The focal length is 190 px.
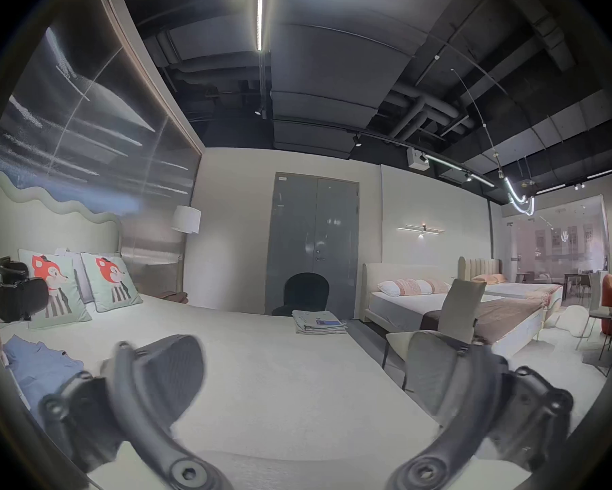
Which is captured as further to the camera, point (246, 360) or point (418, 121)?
point (418, 121)

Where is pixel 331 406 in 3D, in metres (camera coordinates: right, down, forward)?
(0.069, 0.466, 0.429)

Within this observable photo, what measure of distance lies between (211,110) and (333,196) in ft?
10.151

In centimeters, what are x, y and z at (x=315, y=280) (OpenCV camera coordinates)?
(10.6, 39.0, 210.6)

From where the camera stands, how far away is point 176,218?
6.656 ft

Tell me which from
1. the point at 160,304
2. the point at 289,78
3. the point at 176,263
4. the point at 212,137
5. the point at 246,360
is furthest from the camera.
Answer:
the point at 212,137

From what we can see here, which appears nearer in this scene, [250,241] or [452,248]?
[250,241]

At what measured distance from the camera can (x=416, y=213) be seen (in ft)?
10.873

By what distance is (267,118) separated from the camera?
2.311 meters

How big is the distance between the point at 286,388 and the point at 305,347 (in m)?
0.341

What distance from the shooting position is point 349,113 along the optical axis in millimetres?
2094

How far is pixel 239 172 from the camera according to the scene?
2996mm

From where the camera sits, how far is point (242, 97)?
109.83 inches

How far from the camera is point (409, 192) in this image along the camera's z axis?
333.5cm

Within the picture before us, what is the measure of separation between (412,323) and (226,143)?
3.895m

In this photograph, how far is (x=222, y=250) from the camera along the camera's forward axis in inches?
112.12

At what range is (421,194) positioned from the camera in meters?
3.376

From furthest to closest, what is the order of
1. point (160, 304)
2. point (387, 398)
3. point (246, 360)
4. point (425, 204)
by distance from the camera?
point (425, 204), point (160, 304), point (246, 360), point (387, 398)

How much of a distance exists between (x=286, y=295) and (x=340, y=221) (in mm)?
1635

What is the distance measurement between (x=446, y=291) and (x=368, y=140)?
3159mm

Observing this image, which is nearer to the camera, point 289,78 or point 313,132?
point 289,78

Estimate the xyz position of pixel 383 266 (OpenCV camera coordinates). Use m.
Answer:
(1.244, 0.343, 2.952)

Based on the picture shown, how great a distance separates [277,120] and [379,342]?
3244 millimetres
